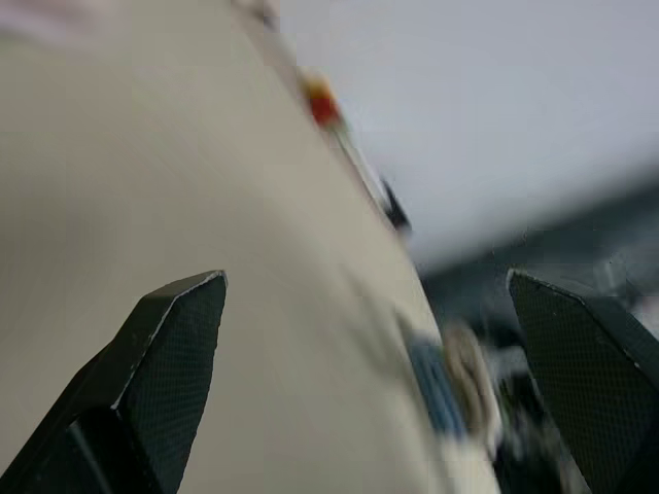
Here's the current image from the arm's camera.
Is the spot at (x=645, y=419) set back farther from the camera than the spot at (x=450, y=407)?
a: No b: Yes
Answer: a
closer to camera: the spot at (x=173, y=329) or the spot at (x=352, y=160)?
a: the spot at (x=352, y=160) b: the spot at (x=173, y=329)
Answer: b
How far is it from the spot at (x=463, y=99) over to the spot at (x=450, y=407)?
a: 47.3 in b: 15.0 in c: 84.0 in d: 26.6 in
Answer: d
Checking: how far is the spot at (x=186, y=282) from my camera right now?
a: 6.6 in b: 3.4 in
Answer: b
What's the distance to the spot at (x=559, y=355) from the camera position?
a: 3.2 in b: 5.6 in c: 1.8 in
Answer: a
What's the as-the-crow-flies distance from the spot at (x=186, y=282) to the spot at (x=559, y=355)?
a: 3.1 in b: 27.8 in c: 6.4 in d: 13.3 in
Answer: a
The spot at (x=463, y=99): less than 20 in from camera?
a: No b: Yes
Answer: a
